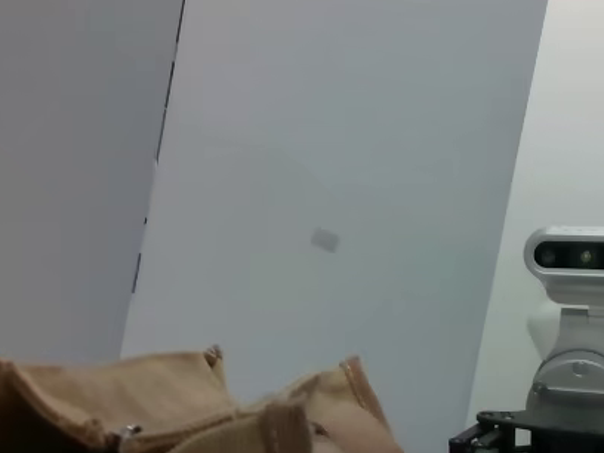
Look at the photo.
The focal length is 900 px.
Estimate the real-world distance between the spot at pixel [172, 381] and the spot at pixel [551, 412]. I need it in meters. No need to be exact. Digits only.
0.28
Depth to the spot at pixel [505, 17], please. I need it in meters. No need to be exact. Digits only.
0.93
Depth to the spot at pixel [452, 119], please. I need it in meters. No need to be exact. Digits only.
0.93
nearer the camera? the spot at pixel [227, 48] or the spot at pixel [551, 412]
spot at pixel [551, 412]
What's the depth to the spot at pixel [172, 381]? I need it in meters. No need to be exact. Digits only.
0.36
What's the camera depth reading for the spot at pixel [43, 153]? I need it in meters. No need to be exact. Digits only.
0.78
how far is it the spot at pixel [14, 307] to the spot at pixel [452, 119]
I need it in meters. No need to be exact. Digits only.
0.47
